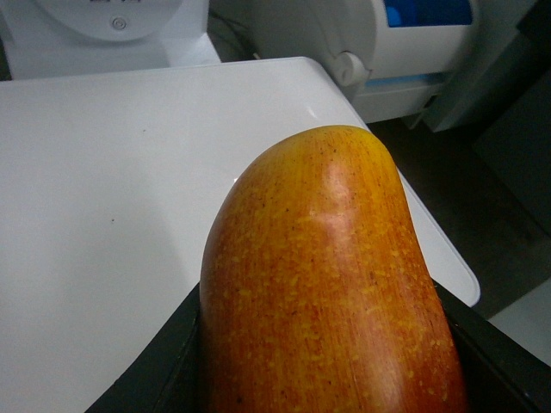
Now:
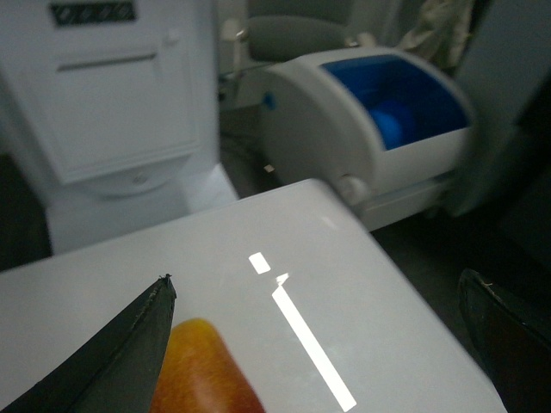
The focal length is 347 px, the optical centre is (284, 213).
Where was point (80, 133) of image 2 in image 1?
out of view
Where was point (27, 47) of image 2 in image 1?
out of view
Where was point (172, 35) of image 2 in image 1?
out of view
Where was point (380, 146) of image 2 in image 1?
[385, 22]
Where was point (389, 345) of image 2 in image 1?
hidden
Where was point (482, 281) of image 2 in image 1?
on the gripper
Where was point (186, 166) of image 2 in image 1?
[169, 20]
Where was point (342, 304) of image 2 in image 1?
hidden
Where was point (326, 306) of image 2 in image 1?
hidden
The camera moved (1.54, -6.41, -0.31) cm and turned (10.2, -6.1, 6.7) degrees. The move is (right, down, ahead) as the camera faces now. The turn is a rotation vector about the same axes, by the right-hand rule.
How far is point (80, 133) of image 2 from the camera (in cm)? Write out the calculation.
In image 1: out of view, so can't triangulate
Estimated depth ≈ 26.4 cm
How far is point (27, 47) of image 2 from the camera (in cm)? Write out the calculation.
In image 1: out of view, so can't triangulate
Estimated depth ≈ 21.3 cm
